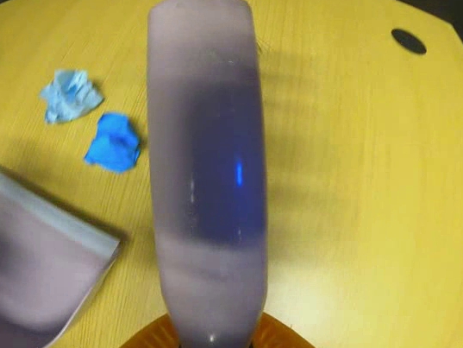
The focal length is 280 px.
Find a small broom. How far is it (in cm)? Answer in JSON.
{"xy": [206, 167], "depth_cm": 8.1}
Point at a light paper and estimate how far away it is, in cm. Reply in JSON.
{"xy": [70, 95], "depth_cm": 24.2}
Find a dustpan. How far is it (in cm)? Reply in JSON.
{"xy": [16, 262], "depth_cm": 23.5}
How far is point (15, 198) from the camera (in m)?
0.241
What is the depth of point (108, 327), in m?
0.226
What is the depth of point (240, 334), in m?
0.087
